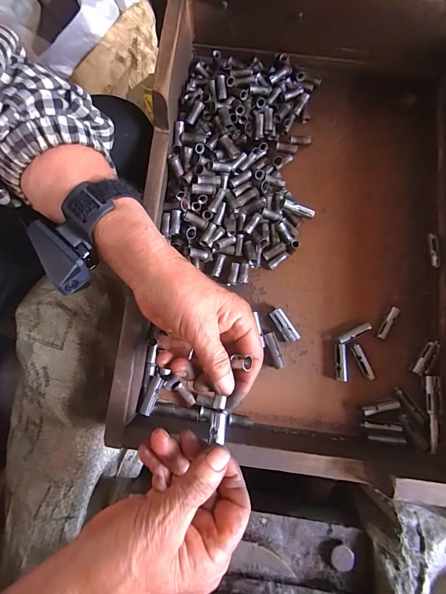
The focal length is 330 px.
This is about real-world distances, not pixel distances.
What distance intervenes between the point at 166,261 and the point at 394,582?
1.006 ft

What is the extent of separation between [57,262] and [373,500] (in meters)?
0.348

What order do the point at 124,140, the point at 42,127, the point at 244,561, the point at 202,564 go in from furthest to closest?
the point at 124,140 > the point at 244,561 > the point at 42,127 > the point at 202,564

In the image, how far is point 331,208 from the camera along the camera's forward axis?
1.210ft

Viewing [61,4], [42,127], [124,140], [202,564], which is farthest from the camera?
[61,4]

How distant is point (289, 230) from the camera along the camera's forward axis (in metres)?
0.353

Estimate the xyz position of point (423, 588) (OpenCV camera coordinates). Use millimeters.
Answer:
(153, 222, 273)

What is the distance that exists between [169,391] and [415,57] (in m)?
0.455

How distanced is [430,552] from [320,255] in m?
0.272

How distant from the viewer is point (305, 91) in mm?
362

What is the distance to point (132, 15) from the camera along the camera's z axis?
560 mm

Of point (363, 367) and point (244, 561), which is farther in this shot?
point (363, 367)

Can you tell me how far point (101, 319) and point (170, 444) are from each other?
16.4 cm

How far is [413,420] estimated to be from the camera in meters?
0.333

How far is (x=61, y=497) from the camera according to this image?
0.973 ft

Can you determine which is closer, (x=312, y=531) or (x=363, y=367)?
(x=312, y=531)

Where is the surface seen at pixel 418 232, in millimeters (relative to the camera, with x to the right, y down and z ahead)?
(217, -76, 368)

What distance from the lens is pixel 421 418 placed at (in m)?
0.333

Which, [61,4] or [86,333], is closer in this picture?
[86,333]

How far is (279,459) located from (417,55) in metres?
0.444

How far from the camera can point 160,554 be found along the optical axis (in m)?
0.201

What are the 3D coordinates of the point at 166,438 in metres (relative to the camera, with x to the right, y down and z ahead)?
(-0.042, 0.098, 0.237)

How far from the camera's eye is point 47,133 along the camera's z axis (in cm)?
24.9
